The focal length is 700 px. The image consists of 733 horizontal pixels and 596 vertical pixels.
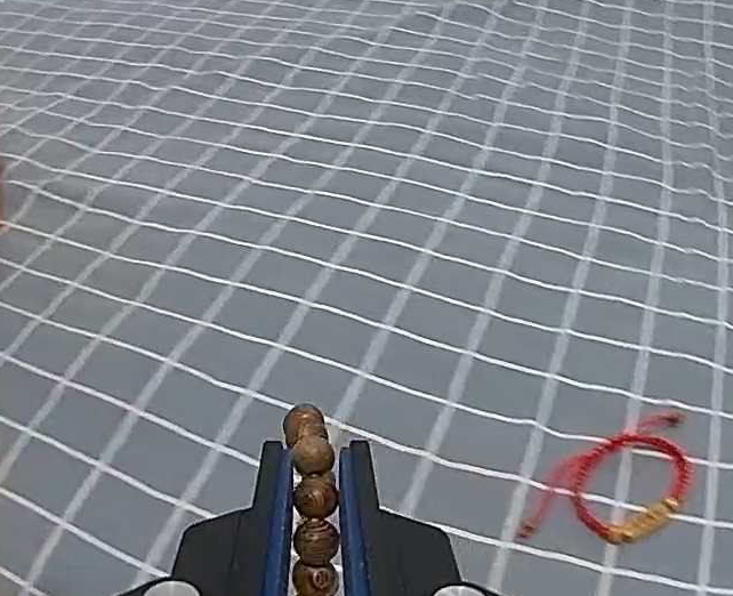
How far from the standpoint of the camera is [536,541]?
30.4cm

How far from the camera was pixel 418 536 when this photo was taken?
9.1 centimetres

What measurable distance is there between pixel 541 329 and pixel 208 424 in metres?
0.199

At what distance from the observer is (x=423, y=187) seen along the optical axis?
1.671ft

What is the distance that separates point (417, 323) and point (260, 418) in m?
0.110

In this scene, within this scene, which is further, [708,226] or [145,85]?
[145,85]

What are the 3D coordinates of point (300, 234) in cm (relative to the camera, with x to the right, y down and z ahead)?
(-4.3, -4.2, 46.6)

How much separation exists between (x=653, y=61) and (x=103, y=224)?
563 mm

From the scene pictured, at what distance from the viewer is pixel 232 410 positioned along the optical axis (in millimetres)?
356

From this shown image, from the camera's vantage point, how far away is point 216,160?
536mm

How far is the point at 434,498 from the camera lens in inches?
12.74

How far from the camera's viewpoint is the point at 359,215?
0.482 m

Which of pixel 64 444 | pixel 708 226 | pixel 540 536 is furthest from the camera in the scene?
pixel 708 226

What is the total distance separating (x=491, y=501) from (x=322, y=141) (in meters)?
0.337

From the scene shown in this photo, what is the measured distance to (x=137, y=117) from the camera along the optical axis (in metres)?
0.587

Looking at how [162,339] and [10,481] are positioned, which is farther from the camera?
[162,339]

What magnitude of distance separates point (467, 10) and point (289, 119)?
288 millimetres

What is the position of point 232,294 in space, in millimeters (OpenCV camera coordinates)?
(-81, -2, 421)

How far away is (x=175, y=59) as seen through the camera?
2.191 feet

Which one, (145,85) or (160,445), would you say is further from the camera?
(145,85)

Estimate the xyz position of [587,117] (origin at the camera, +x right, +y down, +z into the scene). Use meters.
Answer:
(0.197, -0.159, 0.588)

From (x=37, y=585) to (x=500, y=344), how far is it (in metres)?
0.277

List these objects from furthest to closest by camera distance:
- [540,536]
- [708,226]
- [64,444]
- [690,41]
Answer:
[690,41]
[708,226]
[64,444]
[540,536]
